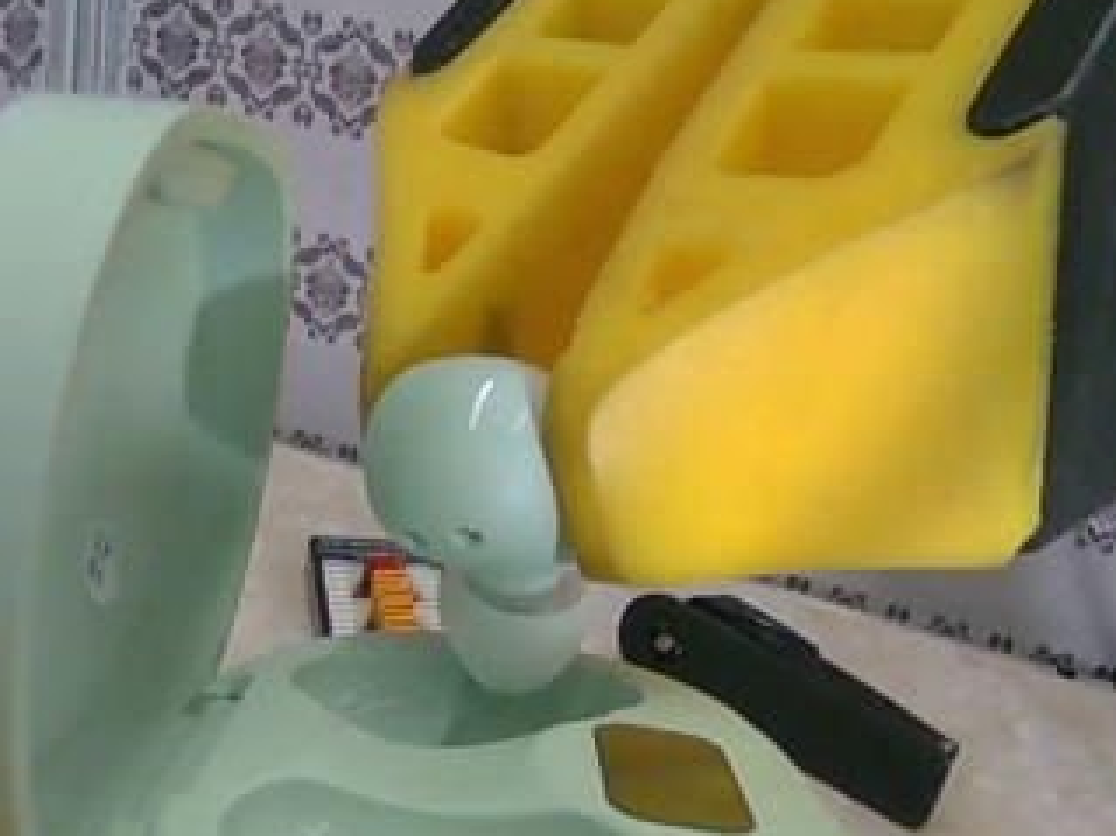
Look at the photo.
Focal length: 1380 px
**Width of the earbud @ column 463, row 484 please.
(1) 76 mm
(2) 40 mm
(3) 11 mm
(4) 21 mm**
(3)

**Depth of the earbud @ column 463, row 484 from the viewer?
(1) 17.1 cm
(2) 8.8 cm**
(2)

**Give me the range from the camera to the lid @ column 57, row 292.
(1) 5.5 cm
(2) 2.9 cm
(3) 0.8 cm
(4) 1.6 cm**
(1)

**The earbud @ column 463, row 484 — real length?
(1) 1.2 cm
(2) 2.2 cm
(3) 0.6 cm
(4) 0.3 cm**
(2)

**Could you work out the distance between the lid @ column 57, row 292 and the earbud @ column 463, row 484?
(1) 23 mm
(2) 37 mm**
(2)

